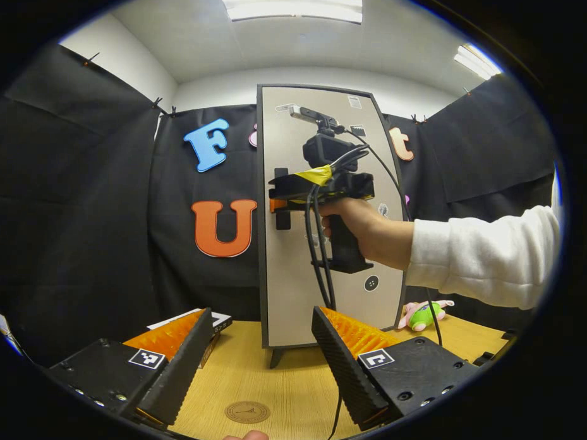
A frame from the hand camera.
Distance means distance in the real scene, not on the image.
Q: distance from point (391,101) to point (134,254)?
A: The distance of point (391,101) from point (134,254) is about 235.5 cm.
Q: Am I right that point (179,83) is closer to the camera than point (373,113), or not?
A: no
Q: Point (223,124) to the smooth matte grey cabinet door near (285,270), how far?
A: The estimated distance from the smooth matte grey cabinet door near (285,270) to point (223,124) is 103.7 cm.
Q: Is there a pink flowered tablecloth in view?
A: no
